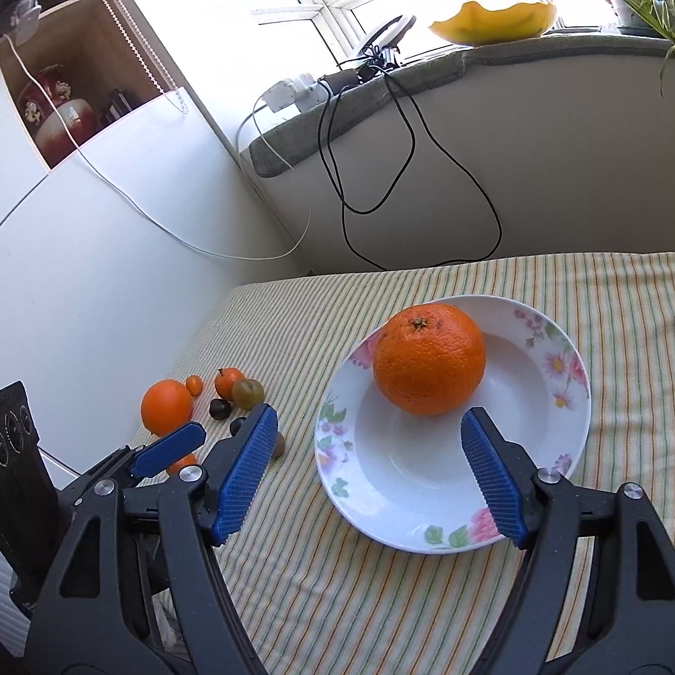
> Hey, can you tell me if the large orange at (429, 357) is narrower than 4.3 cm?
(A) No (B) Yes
A
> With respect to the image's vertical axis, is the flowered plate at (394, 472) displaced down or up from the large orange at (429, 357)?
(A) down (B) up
A
